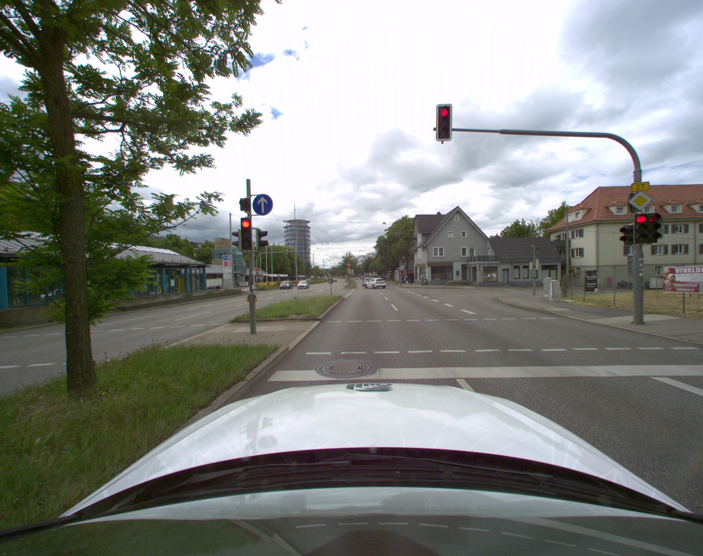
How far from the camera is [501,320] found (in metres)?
9.29

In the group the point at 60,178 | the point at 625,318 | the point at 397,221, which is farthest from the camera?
the point at 397,221

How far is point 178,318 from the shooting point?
1285cm

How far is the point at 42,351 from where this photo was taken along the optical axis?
7294 millimetres

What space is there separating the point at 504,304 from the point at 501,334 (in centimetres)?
904

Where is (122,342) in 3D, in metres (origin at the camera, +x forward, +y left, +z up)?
(7.87, 6.10, -1.70)

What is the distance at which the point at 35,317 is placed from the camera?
13.2 metres

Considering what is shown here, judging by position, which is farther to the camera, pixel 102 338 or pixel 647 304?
pixel 647 304

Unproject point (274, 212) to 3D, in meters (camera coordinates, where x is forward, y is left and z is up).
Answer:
(8.02, 2.16, 1.82)

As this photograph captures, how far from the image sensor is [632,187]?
7840 millimetres

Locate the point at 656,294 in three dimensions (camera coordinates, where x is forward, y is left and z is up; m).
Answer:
(14.13, -16.33, -0.87)

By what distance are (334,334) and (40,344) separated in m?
8.10

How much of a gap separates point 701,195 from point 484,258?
35.4m

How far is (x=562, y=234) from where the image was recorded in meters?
44.3

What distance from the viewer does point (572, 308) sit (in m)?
11.1

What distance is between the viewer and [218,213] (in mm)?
3853

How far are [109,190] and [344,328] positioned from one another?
635 cm

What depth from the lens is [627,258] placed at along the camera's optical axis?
37449 mm

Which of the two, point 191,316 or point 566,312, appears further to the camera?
point 191,316

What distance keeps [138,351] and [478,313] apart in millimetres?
10737

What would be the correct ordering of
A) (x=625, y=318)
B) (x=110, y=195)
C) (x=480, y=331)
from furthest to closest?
(x=625, y=318) > (x=480, y=331) > (x=110, y=195)

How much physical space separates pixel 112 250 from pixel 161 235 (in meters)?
0.61

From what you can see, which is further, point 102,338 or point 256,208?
point 102,338
